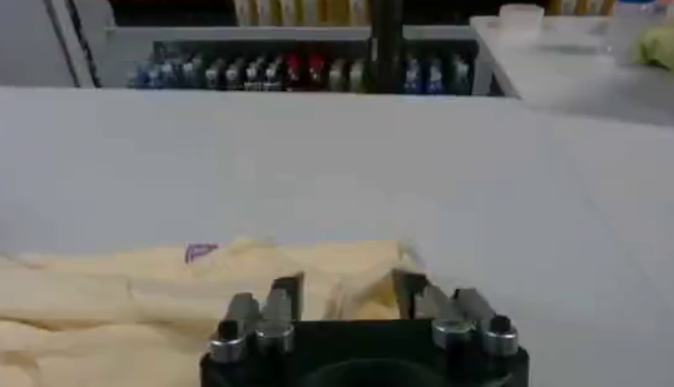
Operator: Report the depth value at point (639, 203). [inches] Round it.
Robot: ~15 in
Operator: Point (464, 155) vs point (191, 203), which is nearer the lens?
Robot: point (191, 203)
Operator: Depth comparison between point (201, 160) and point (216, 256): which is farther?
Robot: point (201, 160)
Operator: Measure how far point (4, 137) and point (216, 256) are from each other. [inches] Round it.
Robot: ~17 in
